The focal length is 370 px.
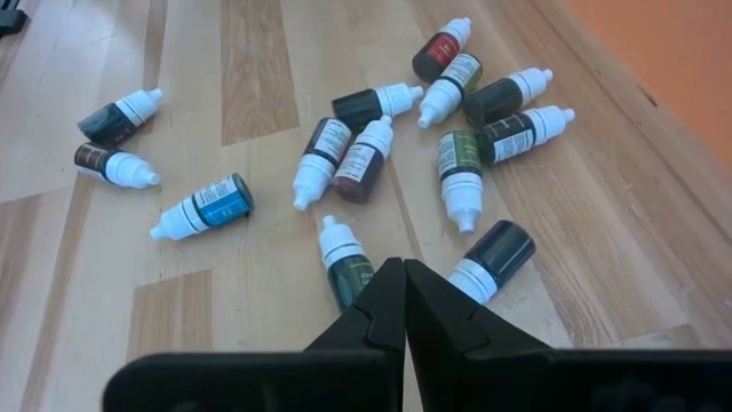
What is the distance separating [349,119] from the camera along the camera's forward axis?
18.8cm

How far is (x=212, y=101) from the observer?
23.2 cm

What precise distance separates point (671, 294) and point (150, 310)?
217 mm

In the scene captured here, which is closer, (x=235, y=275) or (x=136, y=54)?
(x=235, y=275)

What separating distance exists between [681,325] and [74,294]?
259 mm

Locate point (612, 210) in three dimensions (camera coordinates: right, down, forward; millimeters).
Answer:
(108, 1, 163)

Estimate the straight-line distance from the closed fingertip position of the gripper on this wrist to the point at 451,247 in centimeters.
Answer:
6.0

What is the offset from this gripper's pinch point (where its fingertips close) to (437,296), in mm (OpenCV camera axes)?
(4, 0, -31)

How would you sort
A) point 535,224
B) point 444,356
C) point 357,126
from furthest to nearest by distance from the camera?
point 357,126, point 535,224, point 444,356

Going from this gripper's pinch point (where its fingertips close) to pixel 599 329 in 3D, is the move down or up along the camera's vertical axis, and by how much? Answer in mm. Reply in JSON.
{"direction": "down", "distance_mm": 27}

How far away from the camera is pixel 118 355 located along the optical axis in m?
0.16

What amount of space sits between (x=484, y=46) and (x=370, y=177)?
12.2 centimetres

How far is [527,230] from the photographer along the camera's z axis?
0.16 meters

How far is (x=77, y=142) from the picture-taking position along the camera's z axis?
0.23 meters

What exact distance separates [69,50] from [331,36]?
8.13 inches

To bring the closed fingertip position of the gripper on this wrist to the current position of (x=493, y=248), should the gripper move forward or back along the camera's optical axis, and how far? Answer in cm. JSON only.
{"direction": "forward", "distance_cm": 3.3}

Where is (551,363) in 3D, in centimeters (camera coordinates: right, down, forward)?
(1.8, 1.5, 3.5)

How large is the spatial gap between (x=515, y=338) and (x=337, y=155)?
0.437 feet

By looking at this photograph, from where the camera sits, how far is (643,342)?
13.5 cm

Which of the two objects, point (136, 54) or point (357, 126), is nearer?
point (357, 126)

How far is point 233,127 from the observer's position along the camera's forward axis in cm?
21.8

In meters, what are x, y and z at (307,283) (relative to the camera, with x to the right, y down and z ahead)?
(-0.026, 0.033, 0.164)

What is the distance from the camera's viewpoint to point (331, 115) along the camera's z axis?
8.38 inches

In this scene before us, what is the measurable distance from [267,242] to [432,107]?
4.15 inches

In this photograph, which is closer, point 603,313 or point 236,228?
point 603,313

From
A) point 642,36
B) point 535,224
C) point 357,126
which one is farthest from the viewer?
point 642,36

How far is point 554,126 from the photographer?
0.17 m
